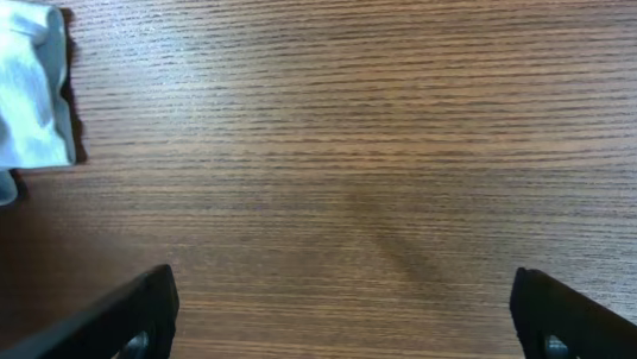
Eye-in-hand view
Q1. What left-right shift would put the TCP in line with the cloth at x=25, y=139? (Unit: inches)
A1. left 5.7 inches

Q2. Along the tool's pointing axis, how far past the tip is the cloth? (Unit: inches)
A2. 3.2 inches

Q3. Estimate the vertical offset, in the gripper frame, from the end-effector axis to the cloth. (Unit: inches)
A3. up 0.1 inches

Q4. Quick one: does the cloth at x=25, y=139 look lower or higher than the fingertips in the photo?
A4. higher

